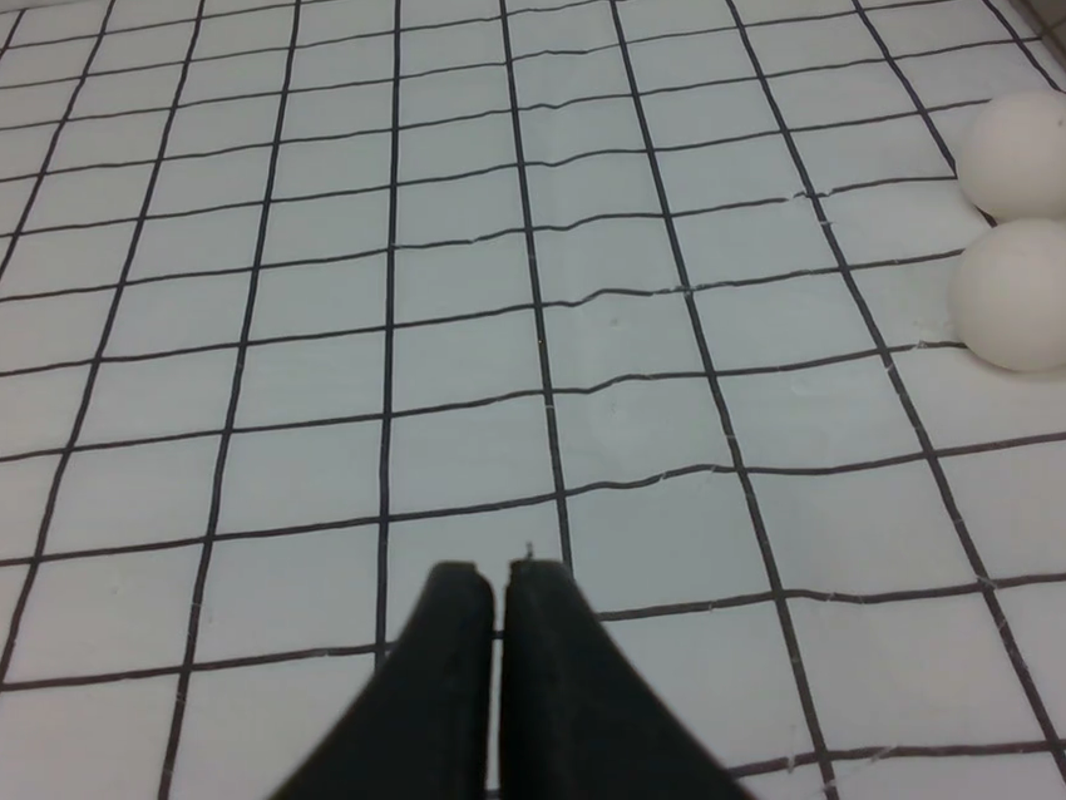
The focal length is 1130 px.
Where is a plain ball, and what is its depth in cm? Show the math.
Pixel: (1034, 281)
Edge pixels: (1031, 220), (1031, 370)
Size in the image = 370 - 220 = 150 px
True size: about 3.8 cm
Depth = focal length * true size / size in the image = 1130 * 3.8 / 150 = 28.6 cm
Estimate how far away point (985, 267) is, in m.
0.283
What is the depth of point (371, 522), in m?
0.282
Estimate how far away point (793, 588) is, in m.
0.251
